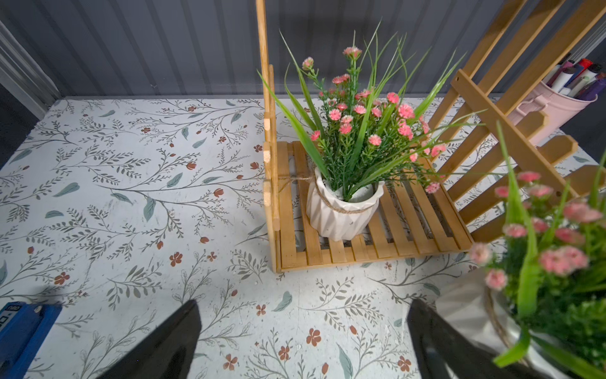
Operator: Does reaching the pink plant @ (x=514, y=231) mean moving the hand left or right?
Robot: right
Operator: Robot self-check: advance 30 mm in gripper direction; still short of the pink plant @ (x=514, y=231)?
Robot: yes
